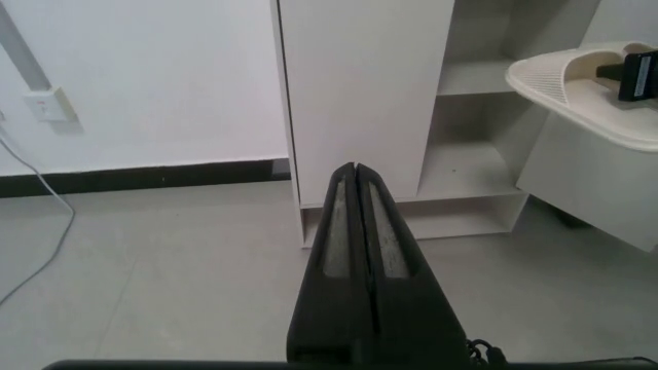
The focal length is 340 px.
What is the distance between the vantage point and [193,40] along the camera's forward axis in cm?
63.0

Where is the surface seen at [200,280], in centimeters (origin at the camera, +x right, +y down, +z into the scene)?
(-23.3, 17.0, 63.3)

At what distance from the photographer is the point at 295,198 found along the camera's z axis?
0.581 metres

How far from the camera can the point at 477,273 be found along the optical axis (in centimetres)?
63.4

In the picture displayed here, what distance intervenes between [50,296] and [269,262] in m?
0.401

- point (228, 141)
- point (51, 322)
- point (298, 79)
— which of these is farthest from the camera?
point (228, 141)

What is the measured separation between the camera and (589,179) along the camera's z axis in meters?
0.514

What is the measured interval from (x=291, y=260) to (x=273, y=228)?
0.308 ft

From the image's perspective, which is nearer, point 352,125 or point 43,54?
point 352,125

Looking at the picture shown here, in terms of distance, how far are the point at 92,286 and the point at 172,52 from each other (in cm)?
46.6

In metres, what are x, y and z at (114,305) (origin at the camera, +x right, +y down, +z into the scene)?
(-0.375, 0.208, 0.599)

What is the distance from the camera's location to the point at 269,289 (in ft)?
2.026

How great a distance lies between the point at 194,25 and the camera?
61.4 cm

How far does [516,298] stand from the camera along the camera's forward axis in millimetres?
595

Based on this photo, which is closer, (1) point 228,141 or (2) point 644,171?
(2) point 644,171

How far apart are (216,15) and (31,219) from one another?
24.45 inches

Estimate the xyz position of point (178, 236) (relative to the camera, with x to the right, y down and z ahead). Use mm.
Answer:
(-310, 100, 713)

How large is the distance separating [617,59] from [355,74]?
276 mm

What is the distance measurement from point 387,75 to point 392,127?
8.3 centimetres

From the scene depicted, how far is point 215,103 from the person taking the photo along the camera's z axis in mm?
708

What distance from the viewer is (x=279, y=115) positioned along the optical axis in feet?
2.414

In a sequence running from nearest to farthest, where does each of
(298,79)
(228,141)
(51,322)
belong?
1. (298,79)
2. (51,322)
3. (228,141)

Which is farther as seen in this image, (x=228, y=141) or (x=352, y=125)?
(x=228, y=141)
